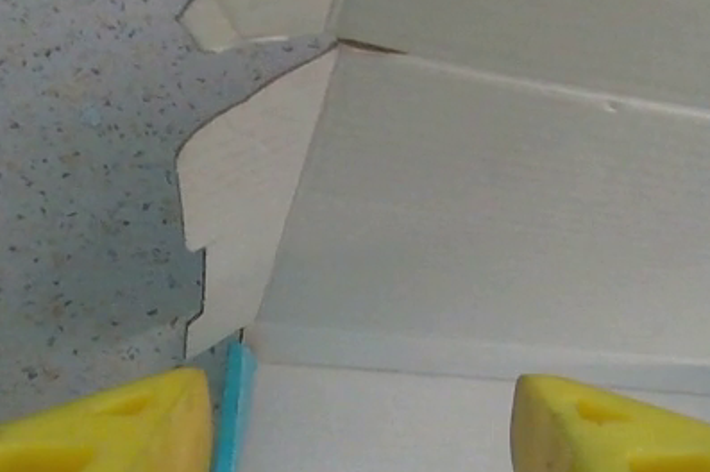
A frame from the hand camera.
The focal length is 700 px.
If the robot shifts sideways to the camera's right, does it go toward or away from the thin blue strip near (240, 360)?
away from
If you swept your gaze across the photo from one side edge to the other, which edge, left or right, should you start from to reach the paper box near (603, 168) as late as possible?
left
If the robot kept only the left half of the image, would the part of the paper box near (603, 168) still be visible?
no
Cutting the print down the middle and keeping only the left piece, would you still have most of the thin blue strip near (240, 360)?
yes
